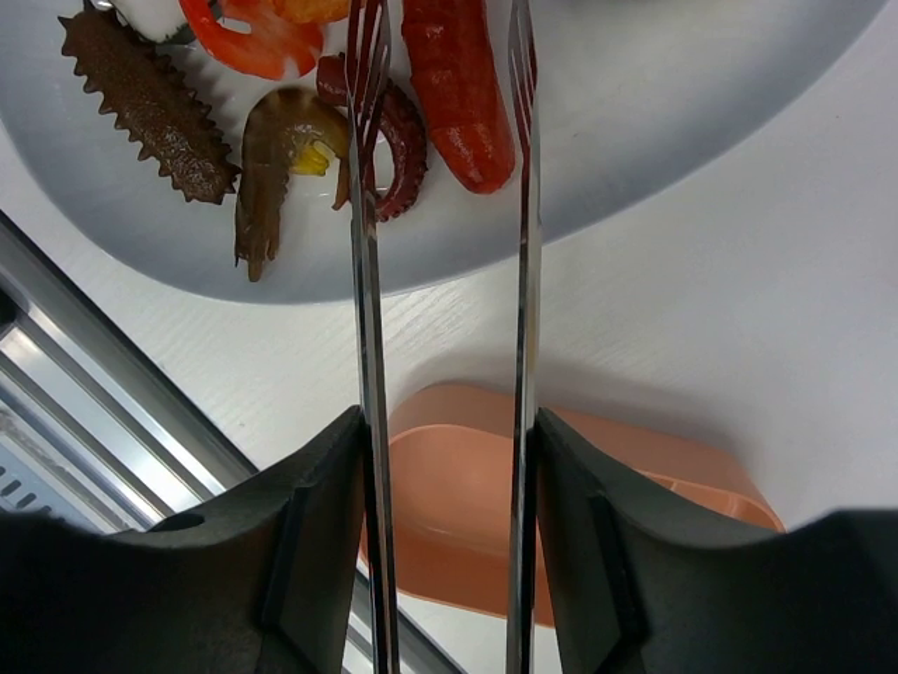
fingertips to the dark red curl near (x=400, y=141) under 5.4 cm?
No
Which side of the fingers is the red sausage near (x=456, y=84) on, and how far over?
0.3 cm right
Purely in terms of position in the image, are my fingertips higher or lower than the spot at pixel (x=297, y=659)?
Higher
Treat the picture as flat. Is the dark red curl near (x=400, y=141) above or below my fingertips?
Above
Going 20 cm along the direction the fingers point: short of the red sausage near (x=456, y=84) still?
No
